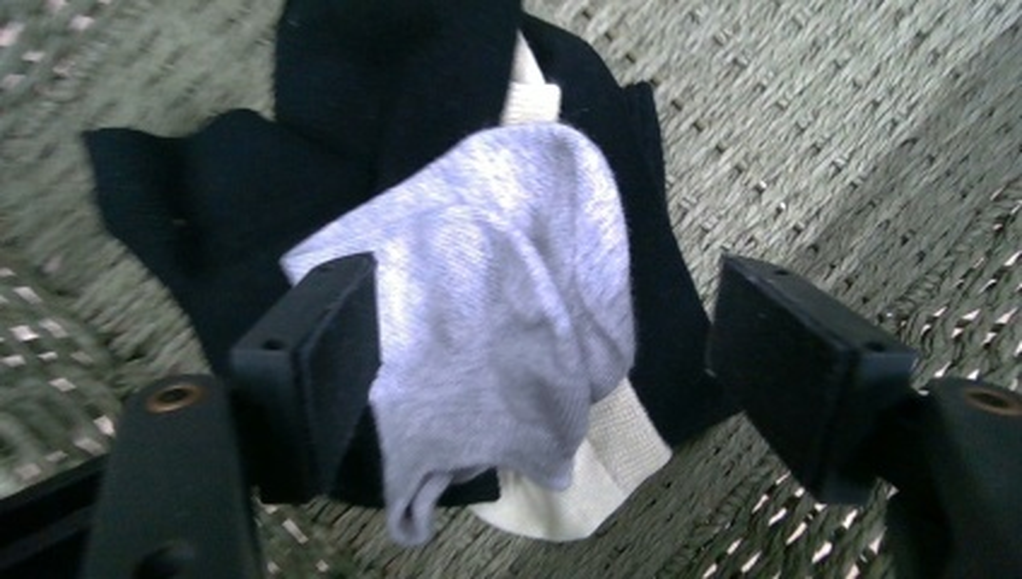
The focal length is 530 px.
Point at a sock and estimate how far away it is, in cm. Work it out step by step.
Position in the image: (495, 240)
Endpoints: (427, 170), (553, 485)
Size in the image = sqrt((553 - 427)**2 + (485 - 170)**2) = 339 px
Actual size ~ 8.6 cm
Distance = focal length * actual size / size in the image = 530 * 8.6 / 339 = 13.4 cm
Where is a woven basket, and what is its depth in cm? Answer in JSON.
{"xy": [840, 102], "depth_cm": 17.7}
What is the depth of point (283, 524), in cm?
16.0
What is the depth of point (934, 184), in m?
0.179
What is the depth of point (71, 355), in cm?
14.5
